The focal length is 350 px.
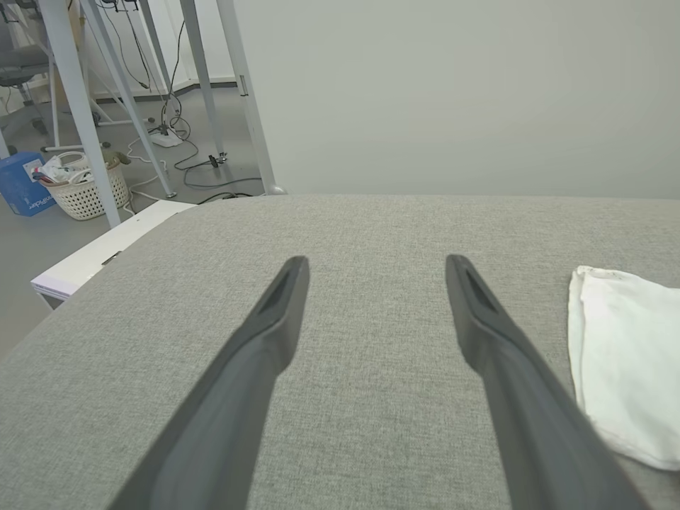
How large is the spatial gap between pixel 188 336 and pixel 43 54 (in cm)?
245.2

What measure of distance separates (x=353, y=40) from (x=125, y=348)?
494 mm

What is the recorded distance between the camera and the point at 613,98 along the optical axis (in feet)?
1.490

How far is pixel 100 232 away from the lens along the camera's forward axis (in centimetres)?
115.9

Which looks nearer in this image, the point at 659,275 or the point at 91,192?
the point at 659,275

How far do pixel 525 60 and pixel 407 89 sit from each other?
0.563ft

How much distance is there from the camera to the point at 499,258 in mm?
269

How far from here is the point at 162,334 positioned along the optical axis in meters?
0.258

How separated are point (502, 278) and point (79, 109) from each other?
1040 mm

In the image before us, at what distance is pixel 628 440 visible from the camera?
0.155 metres

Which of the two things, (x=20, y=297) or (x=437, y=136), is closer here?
(x=437, y=136)

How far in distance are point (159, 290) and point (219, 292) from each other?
0.058m

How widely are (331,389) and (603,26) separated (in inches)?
21.86

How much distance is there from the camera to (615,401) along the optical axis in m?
0.169

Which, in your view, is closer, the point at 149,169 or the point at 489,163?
the point at 489,163

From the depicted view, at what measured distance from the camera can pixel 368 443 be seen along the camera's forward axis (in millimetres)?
175

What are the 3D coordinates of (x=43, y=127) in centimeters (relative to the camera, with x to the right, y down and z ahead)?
(-183.1, -79.1, 215.0)

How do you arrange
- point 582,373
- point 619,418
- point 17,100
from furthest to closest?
point 17,100 → point 582,373 → point 619,418

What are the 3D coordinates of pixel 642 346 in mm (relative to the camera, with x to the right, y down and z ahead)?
(179, 55, 190)

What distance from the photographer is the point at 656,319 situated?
20.3cm

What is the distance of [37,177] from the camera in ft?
3.871

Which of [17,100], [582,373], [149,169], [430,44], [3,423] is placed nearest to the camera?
[582,373]

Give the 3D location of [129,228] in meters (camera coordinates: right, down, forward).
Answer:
(-0.472, -0.061, 0.798)
